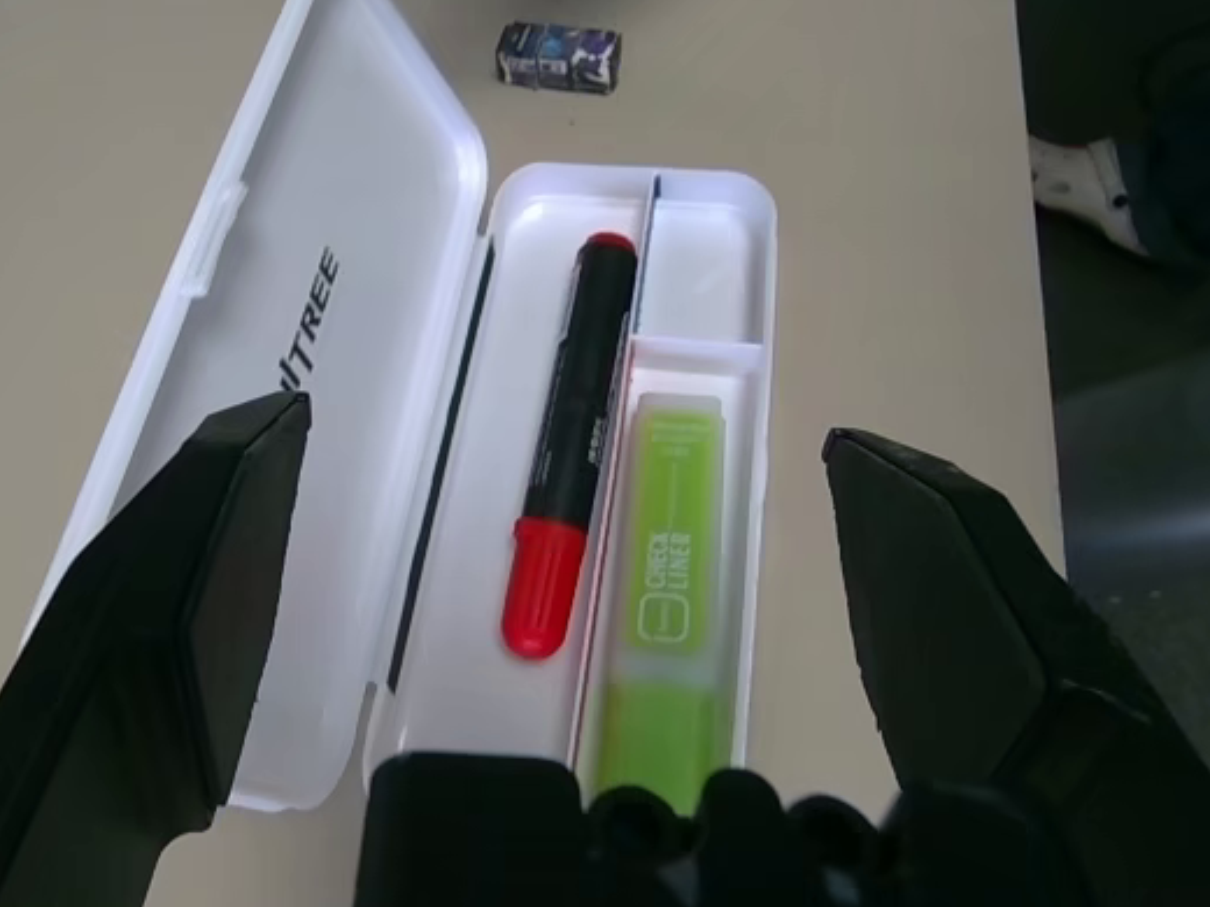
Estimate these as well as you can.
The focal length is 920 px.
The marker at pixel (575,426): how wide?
1.8 cm
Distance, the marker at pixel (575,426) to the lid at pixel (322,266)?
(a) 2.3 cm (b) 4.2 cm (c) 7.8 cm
(c) 7.8 cm
